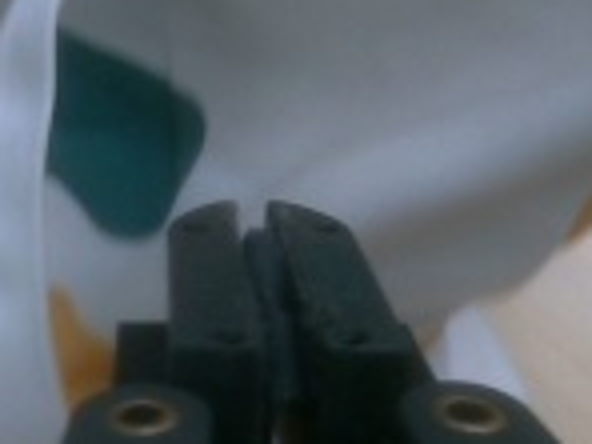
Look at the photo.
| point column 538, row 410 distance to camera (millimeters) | 334 |
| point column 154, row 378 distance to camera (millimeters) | 79 |
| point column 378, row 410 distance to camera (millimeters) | 75 |
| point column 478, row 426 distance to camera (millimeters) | 70 |
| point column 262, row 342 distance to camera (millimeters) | 78 |
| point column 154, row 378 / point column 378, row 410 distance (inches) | 0.8 |
